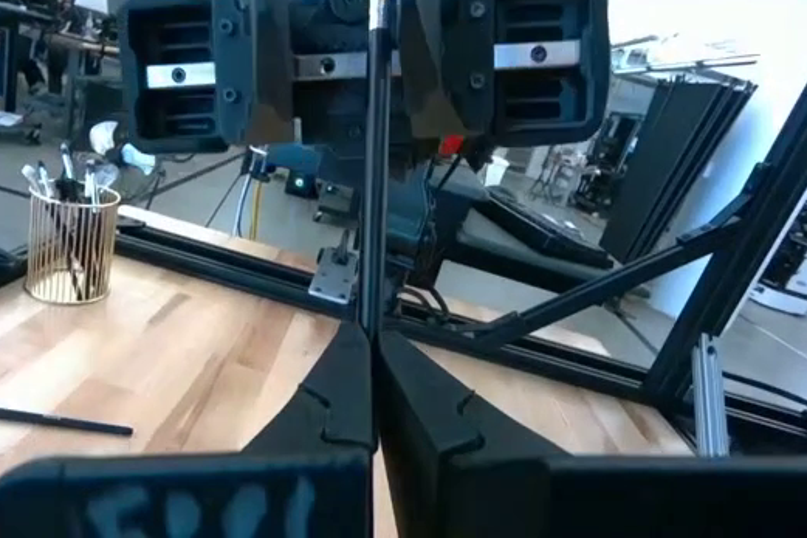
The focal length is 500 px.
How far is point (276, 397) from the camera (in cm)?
43.0
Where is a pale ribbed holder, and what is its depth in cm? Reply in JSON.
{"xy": [73, 227], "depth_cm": 46.6}
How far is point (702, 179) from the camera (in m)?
3.35
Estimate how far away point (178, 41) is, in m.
0.19
